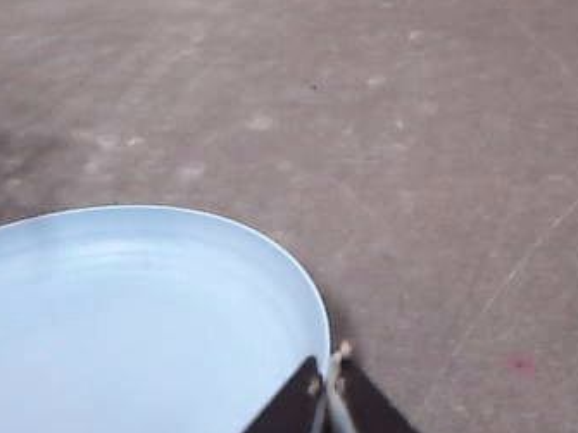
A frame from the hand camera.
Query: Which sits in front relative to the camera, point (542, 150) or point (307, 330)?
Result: Point (307, 330).
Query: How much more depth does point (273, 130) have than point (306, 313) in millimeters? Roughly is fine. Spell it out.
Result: One hundred seventy-one millimetres.
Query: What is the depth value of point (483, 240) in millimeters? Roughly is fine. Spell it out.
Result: Three hundred fifty-six millimetres.
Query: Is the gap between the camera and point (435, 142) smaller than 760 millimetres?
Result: Yep.
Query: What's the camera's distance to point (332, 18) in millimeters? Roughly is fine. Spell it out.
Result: Six hundred nineteen millimetres.
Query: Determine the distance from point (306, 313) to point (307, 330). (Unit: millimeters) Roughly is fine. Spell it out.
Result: Eight millimetres.
